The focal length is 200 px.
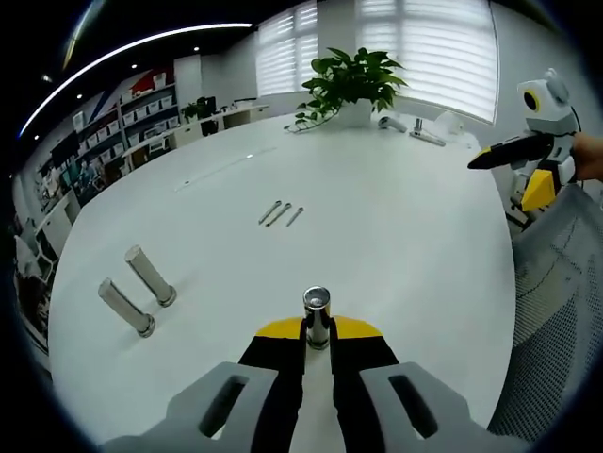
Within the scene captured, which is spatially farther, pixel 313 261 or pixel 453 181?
pixel 453 181

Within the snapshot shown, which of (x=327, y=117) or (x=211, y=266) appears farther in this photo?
(x=327, y=117)

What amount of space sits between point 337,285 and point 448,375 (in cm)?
12.8

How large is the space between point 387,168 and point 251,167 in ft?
0.952

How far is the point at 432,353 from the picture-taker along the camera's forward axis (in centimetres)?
11.5

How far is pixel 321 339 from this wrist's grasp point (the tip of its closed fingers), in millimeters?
15

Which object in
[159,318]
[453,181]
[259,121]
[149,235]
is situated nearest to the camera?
[159,318]

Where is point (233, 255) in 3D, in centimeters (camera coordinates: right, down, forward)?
(-8.9, 2.7, 20.5)

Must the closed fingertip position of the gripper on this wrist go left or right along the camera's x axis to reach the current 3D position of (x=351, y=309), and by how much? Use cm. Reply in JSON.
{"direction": "right", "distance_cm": 2.7}

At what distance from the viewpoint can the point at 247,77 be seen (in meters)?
3.311

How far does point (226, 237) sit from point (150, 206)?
25.2 centimetres

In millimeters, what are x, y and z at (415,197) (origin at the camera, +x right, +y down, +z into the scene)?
(162, -53, 290)

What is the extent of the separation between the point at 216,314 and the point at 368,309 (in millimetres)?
131

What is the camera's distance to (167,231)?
0.240 meters

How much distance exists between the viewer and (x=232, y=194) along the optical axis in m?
0.312

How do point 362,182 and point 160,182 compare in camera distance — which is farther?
point 160,182

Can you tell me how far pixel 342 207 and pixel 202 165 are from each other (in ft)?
1.345

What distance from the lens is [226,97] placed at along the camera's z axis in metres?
4.033

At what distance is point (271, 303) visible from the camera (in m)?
0.160

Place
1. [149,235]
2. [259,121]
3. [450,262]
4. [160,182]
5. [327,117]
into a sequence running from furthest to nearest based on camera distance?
[259,121] > [327,117] > [160,182] > [149,235] > [450,262]

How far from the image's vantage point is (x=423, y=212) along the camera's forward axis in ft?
0.847

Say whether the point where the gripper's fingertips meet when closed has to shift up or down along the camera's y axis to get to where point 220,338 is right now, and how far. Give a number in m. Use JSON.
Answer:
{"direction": "down", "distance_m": 0.028}

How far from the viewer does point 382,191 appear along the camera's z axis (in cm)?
30.5

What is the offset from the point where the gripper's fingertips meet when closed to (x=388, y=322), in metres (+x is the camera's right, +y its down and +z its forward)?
(0.056, 0.015, 0.027)

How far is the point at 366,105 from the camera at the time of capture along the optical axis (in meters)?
0.635

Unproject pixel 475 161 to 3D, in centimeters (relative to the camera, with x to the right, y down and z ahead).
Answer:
(22.5, -9.7, 20.2)

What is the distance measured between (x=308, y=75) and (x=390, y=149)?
117.43 inches
